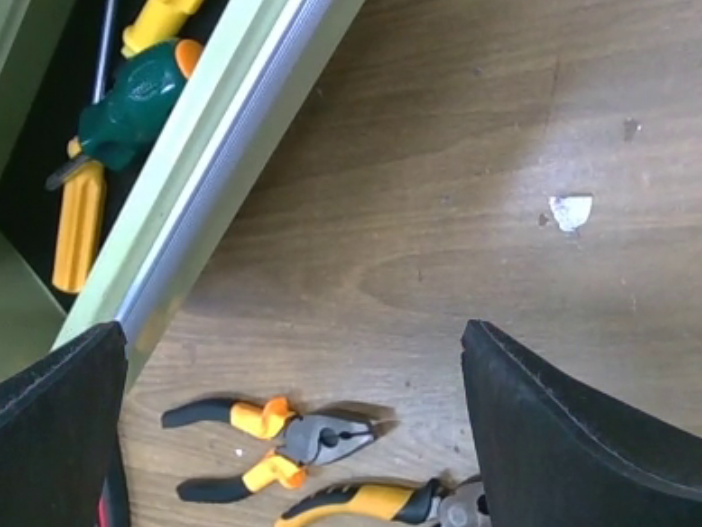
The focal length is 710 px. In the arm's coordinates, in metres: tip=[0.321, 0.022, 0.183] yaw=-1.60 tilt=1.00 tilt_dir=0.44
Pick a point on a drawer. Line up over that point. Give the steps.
Drawer: at (282, 6)
Going straight down, the gripper lands at: (544, 284)
Error right in the picture: about -0.028 m
Error up in the picture: about 0.083 m
Picture right, in the arm's axes = (cos(yaw), sin(yaw)) = (cos(-1.60), sin(-1.60)) = (-0.029, -1.000)
Picture up, in the arm's axes = (-sin(yaw), cos(yaw)) = (1.000, -0.029)
Move = error right * picture right + error up * picture up = -0.028 * (-0.029, -1.000) + 0.083 * (1.000, -0.029) = (0.084, 0.026) m
New position = tip + move = (0.321, 0.022) + (0.084, 0.026) = (0.405, 0.048) m
Distance to move = sqrt(0.084^2 + 0.026^2) = 0.088 m
Already lined up (within 0.02 m)? 0.088 >= 0.02, so no
